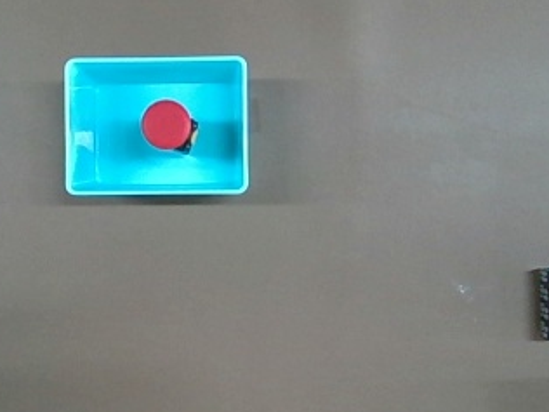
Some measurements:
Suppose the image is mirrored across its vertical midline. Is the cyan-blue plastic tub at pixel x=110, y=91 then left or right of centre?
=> right
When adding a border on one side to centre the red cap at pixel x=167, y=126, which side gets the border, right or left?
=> left
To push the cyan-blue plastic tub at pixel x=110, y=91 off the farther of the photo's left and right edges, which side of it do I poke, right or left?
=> left
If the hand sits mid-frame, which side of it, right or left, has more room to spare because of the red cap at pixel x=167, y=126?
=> right
